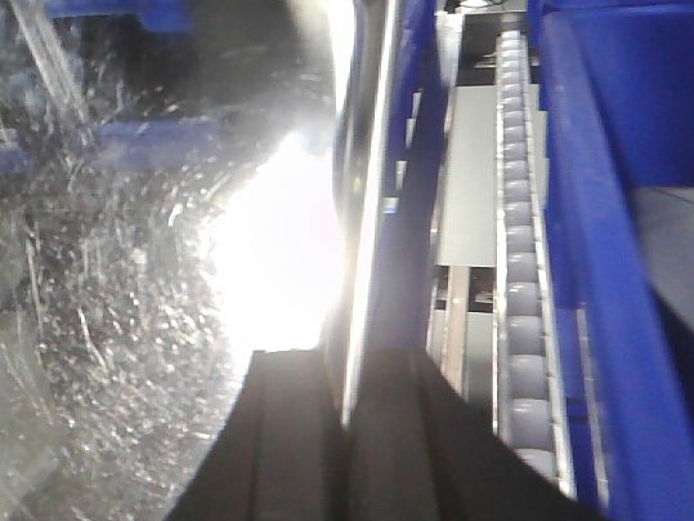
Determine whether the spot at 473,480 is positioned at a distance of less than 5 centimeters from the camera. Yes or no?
No.
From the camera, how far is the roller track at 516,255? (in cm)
48.7 centimeters.
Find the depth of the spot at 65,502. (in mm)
204 millimeters.
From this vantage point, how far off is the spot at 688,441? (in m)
0.175 meters.
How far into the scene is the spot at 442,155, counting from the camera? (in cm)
57.7 centimeters.
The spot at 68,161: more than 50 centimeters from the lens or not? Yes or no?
No.
